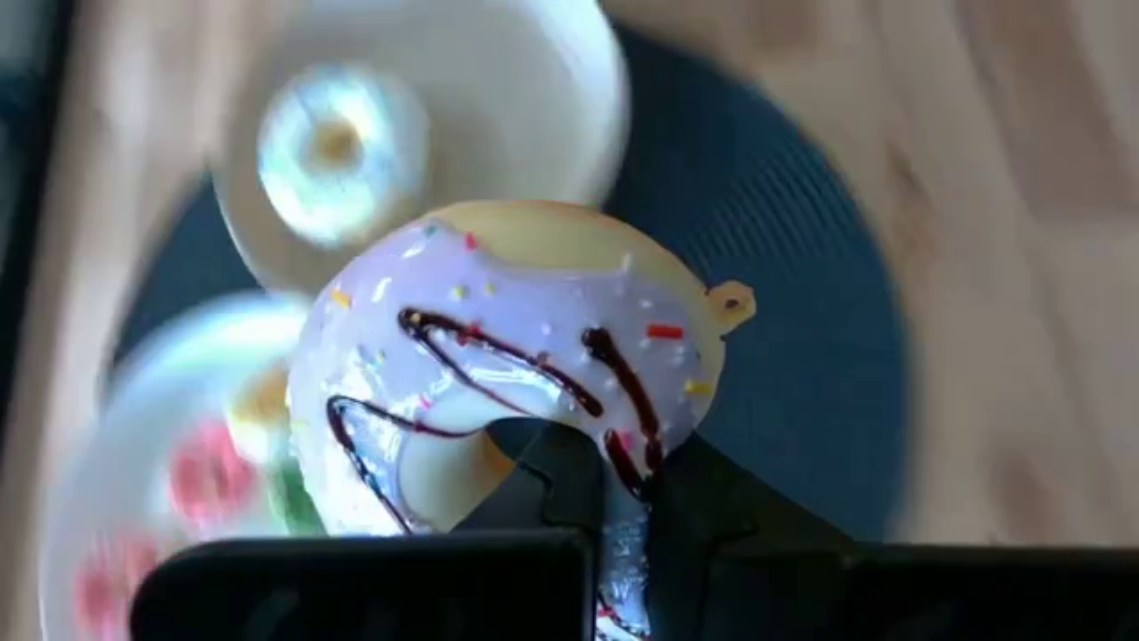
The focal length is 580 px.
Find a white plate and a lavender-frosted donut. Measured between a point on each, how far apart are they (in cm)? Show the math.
White plate: at (184, 373), depth: about 27.6 cm
Lavender-frosted donut: at (516, 310), depth: about 8.8 cm
Gap in the image plane: about 18.1 cm
Depth gap = 27.6 - 8.8 = 18.8 cm
Straight-line distance = sqrt(gap in the image plane^2 + depth gap^2) = sqrt(18.1^2 + 18.8^2) = 26.1 cm
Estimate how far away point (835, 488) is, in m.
0.219
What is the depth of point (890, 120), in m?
0.249
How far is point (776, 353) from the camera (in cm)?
23.5
